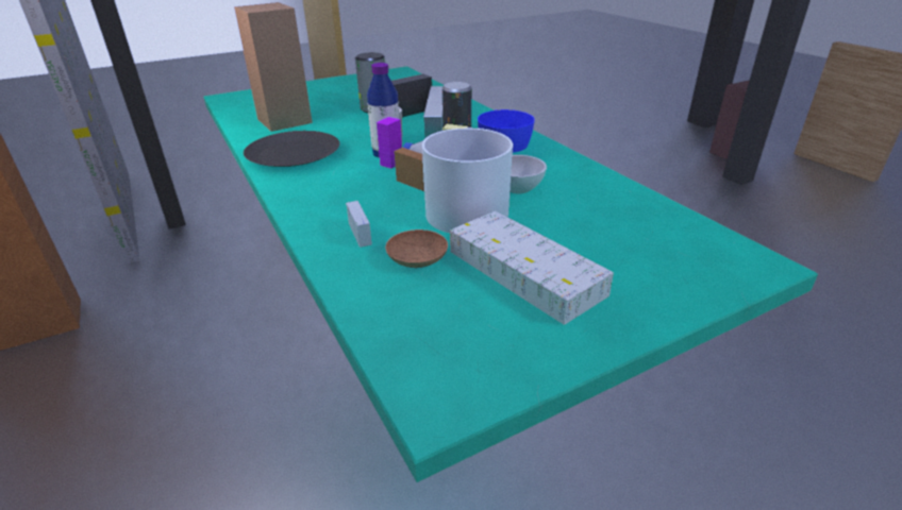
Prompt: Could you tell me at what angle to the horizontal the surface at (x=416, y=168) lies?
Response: 90 degrees

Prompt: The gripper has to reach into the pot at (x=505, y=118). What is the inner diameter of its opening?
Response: 10.7cm

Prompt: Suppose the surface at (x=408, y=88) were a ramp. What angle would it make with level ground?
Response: 89 degrees

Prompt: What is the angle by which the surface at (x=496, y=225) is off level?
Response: 0 degrees

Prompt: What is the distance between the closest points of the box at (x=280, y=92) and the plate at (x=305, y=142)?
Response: 5.9cm

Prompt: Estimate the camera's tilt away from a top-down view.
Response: 57 degrees

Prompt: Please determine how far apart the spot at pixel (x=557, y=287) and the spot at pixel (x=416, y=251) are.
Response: 21.6cm

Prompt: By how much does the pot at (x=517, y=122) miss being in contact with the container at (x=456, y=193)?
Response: 17.8cm

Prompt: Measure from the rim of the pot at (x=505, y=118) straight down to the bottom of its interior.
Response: 4.9cm

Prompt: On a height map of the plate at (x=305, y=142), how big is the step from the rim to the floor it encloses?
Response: 1.2cm

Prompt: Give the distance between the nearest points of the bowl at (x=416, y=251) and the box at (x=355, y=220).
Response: 3.3cm

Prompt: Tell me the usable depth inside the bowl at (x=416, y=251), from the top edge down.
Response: 1.8cm

